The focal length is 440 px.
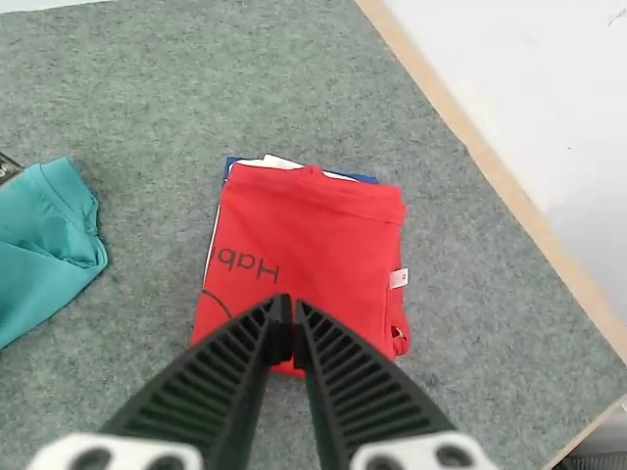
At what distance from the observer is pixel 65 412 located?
298mm

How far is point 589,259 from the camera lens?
1.593 ft

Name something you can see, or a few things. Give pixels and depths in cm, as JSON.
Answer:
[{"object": "folded red shirt", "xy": [305, 265], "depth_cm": 34.5}]

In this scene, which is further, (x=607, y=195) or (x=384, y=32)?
(x=384, y=32)

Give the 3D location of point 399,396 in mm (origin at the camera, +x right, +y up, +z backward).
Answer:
(15, -33, -91)

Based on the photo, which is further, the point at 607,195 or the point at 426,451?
the point at 607,195

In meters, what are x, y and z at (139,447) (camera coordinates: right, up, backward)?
(-0.030, -0.034, -0.071)

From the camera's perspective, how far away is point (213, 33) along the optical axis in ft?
1.609

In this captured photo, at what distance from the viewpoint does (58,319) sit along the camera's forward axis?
0.322 metres

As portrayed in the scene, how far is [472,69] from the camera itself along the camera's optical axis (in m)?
0.529

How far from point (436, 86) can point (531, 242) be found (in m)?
0.225

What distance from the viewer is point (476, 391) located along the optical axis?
1.260 ft

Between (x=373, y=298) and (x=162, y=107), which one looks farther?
(x=162, y=107)

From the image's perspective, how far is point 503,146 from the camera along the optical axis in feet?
1.728

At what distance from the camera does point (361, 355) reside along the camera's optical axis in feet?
0.342

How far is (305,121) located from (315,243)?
0.568 ft

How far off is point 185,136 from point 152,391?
1.211 feet

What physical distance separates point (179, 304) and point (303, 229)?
0.114 m
